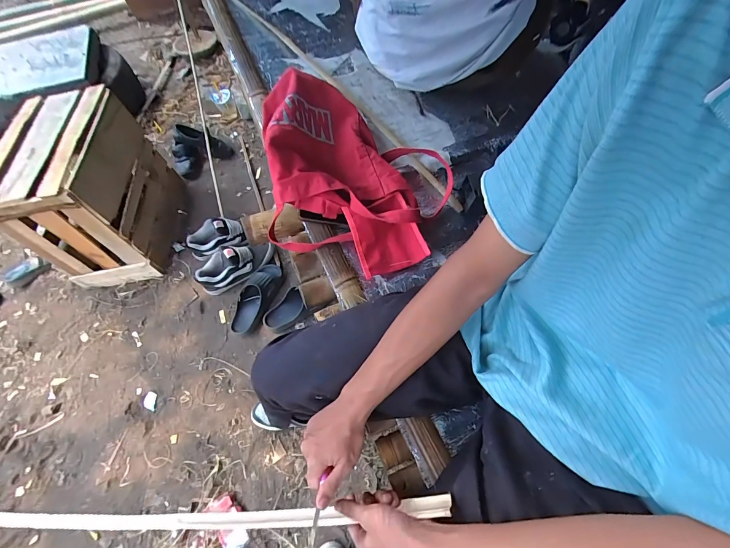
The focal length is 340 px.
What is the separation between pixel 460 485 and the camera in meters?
0.421

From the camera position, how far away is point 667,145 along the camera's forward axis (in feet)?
0.670

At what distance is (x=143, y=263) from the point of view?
118.2cm

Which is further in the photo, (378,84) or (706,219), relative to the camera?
(378,84)

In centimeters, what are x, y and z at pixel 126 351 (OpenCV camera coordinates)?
(-77.8, 25.1, 111.9)

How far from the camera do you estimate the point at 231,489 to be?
0.911 meters

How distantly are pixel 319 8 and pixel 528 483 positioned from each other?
1149 mm

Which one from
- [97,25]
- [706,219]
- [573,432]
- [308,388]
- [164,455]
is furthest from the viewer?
[97,25]

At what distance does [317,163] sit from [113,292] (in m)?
1.041

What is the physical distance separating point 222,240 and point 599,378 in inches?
44.19

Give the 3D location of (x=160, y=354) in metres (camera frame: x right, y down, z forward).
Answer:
(-0.659, 0.258, 1.105)

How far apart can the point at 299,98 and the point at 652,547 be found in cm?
75.6

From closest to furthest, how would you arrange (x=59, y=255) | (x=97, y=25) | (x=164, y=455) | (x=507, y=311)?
(x=507, y=311), (x=164, y=455), (x=59, y=255), (x=97, y=25)

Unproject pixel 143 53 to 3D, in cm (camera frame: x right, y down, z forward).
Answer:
(-122.3, -121.9, 189.5)

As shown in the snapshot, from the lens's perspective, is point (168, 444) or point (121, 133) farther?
point (121, 133)

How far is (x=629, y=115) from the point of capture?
0.662 feet

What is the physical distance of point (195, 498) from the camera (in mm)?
908

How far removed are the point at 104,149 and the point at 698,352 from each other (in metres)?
1.559

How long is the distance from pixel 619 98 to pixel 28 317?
1.678 metres

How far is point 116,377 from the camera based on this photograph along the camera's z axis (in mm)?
1078

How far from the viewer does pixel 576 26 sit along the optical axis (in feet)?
3.030

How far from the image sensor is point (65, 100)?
1122mm

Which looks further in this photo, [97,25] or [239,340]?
[97,25]
